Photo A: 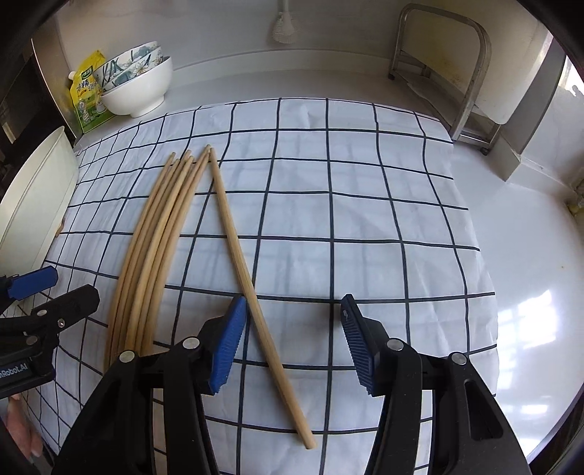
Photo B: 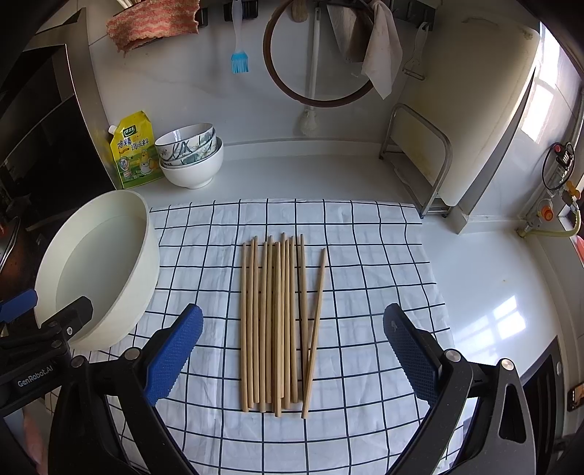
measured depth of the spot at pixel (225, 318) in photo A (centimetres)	9.5
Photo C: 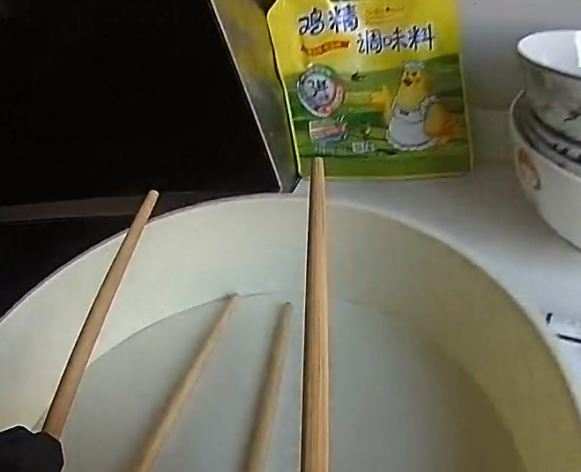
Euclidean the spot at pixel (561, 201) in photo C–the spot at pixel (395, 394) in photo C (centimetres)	12.5
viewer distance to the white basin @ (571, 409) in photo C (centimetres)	14.1
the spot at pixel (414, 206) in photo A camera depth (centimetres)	15.3
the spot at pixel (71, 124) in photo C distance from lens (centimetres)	40.7
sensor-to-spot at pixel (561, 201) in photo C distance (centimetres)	24.1
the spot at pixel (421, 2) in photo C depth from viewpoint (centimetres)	31.5
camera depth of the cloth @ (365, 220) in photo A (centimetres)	14.8
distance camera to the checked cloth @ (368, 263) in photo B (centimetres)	32.3
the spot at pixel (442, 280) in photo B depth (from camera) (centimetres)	30.6
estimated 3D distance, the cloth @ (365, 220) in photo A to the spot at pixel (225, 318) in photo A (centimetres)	10.9
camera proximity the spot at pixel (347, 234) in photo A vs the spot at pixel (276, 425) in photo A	spot at pixel (276, 425) in photo A
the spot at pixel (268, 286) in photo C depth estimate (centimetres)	27.8
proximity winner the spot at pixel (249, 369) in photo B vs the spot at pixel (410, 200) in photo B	spot at pixel (249, 369) in photo B
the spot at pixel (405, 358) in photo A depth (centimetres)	6.5
